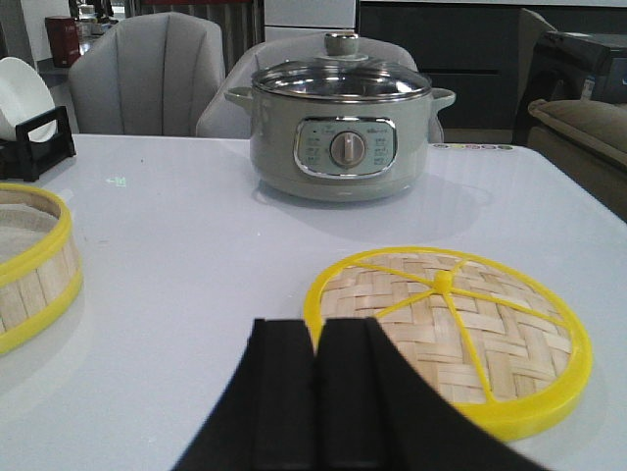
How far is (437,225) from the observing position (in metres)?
0.58

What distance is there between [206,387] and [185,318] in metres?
0.08

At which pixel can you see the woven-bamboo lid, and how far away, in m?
[446, 335], 0.347 m

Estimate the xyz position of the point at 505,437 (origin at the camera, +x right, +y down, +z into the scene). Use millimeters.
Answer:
(122, 133, 305)

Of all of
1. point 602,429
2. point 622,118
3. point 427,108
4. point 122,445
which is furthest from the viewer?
point 622,118

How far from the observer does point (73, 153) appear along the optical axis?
77.4cm

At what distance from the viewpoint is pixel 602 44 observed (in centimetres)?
167.9

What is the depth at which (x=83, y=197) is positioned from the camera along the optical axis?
63.2 centimetres

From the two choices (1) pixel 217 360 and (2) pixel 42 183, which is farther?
(2) pixel 42 183

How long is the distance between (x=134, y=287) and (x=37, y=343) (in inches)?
3.66

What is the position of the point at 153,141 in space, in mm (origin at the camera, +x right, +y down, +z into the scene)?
(-277, -145, 854)

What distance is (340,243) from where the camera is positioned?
1.759 ft

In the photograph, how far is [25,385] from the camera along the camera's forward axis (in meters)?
0.34

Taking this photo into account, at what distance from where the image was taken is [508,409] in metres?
0.30

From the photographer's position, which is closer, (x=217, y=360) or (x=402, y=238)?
(x=217, y=360)

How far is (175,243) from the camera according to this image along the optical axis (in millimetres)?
528

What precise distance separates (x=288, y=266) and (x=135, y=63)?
1235 mm

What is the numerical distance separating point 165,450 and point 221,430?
0.25 m
